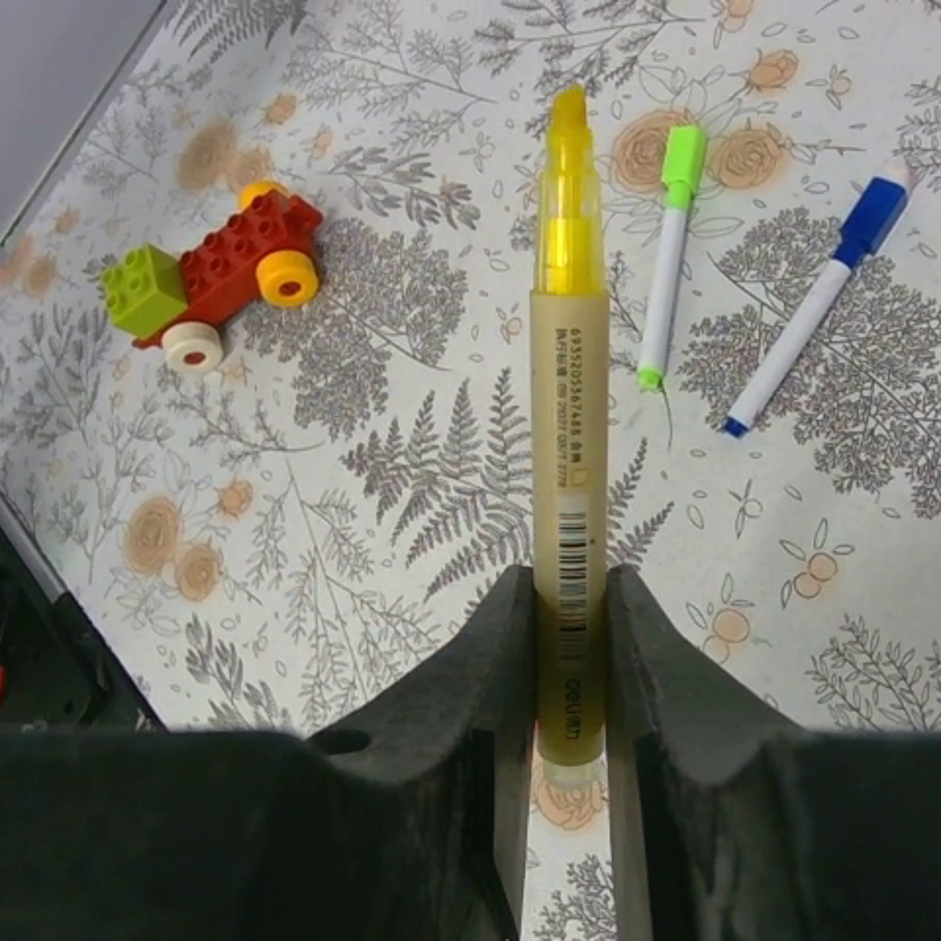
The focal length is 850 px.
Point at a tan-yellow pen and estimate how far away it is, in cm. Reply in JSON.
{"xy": [567, 412], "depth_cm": 11.7}
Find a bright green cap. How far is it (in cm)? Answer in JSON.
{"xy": [685, 159], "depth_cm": 33.2}
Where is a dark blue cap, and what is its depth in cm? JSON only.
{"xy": [867, 220], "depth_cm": 29.6}
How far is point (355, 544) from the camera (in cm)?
36.8
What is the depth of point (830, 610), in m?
0.28
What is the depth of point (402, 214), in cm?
40.5
